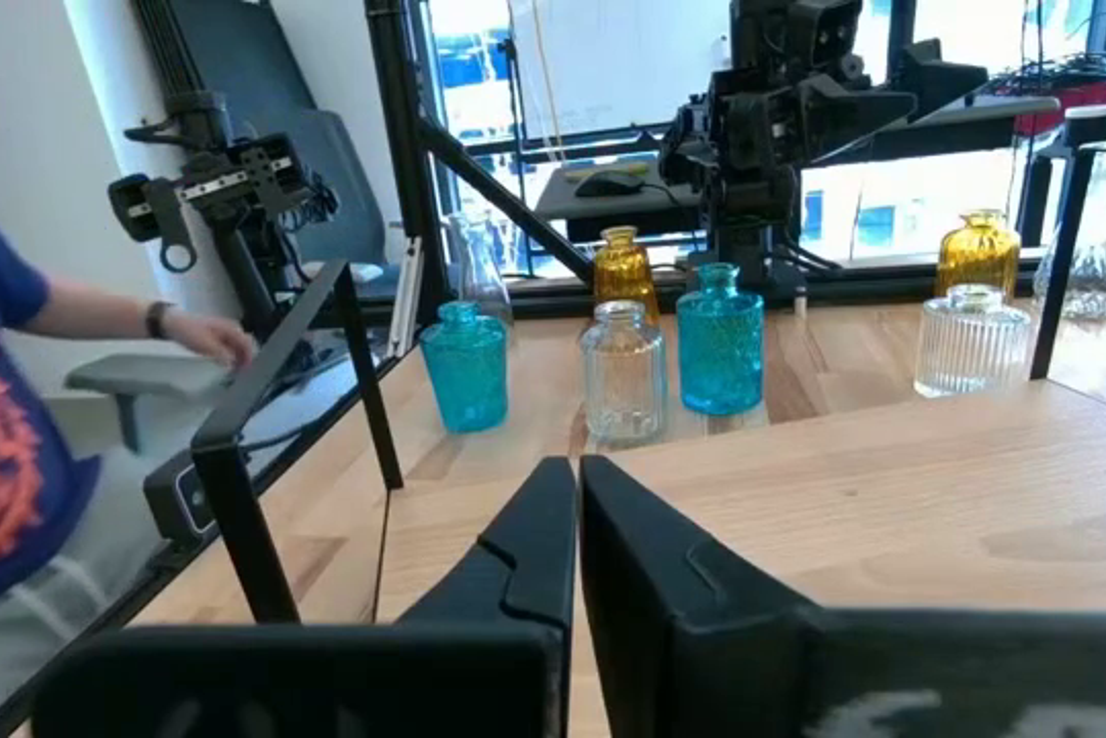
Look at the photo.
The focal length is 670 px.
Would a 20 millimetres slot accommodate the blue vase at (717, 310) widthwise? Reply YES or NO.
NO
Length of the blue vase at (717, 310) (longest side)?
That's around 114 millimetres.
Could you check which is nearer to the camera, the blue vase at (717, 310) or the amber-yellow vase at (982, 247)?
The closer one is the blue vase.
